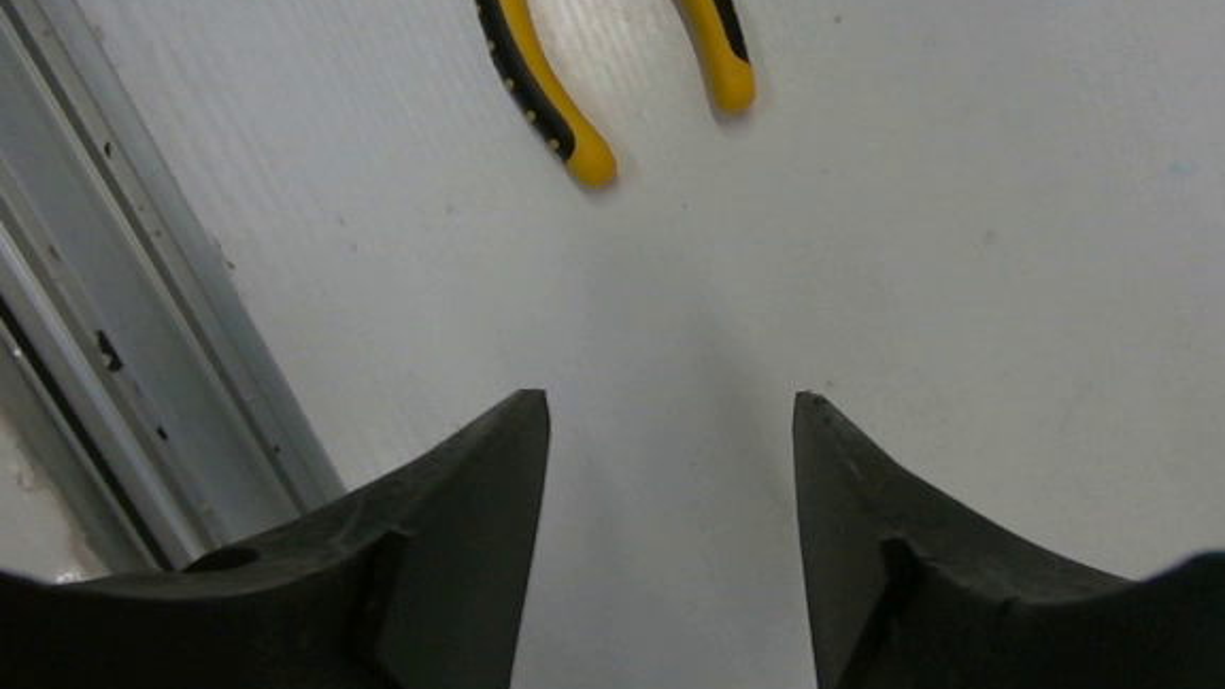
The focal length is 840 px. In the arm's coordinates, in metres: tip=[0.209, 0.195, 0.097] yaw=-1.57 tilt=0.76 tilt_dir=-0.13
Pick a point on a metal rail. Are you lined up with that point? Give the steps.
Metal rail: pixel (128, 356)
Where the gripper would land, going straight down: (643, 339)
Error right in the picture ≈ -0.138 m
Error up in the picture ≈ -0.003 m
Picture right, in the arm's axes = (cos(yaw), sin(yaw)) = (cos(-1.57), sin(-1.57)) = (0.001, -1.000)
Picture up, in the arm's axes = (-sin(yaw), cos(yaw)) = (1.000, 0.001)
Move = error right · picture right + error up · picture up = -0.138 · (0.001, -1.000) + (-0.003) · (1.000, 0.001) = (-0.003, 0.138) m
New position = tip + move = (0.209, 0.195) + (-0.003, 0.138) = (0.206, 0.333) m
Length of the move = √((-0.003)² + 0.138²) = 0.138 m
Lined up (within 0.02 m)? 0.138 ≥ 0.02, so no
